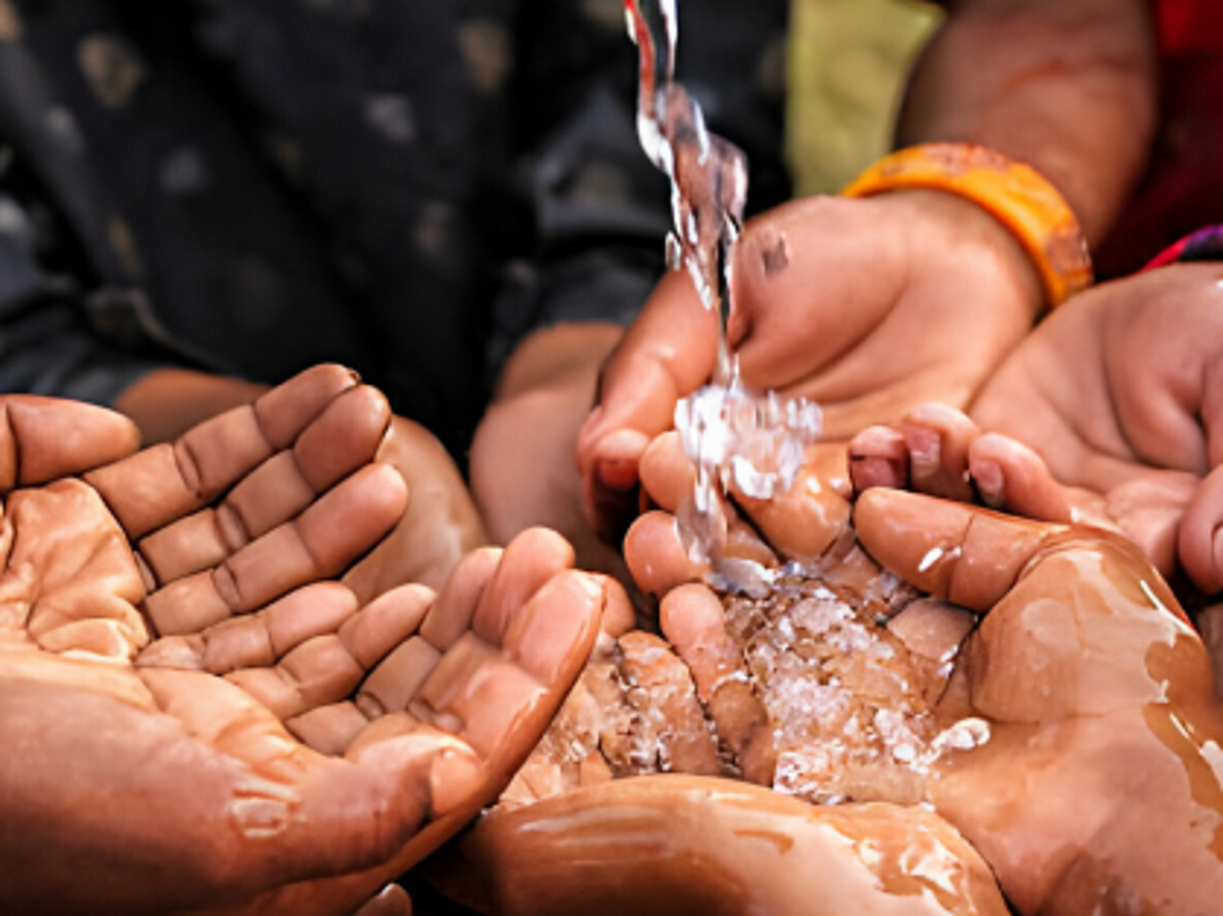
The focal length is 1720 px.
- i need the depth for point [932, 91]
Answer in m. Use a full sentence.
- Relative to the camera, point [932, 91] sits at a depth of 0.483 m.
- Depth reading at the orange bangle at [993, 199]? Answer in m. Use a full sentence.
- The z-distance from the camera to the orange bangle at [993, 199] is 0.424 m.
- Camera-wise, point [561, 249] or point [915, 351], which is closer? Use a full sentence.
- Of point [561, 249] and point [915, 351], the one in front from the camera's view is point [915, 351].
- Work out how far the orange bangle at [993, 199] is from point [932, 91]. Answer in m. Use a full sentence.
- In the real scene, the orange bangle at [993, 199] and point [932, 91] are separated by 0.075 m, point to point.
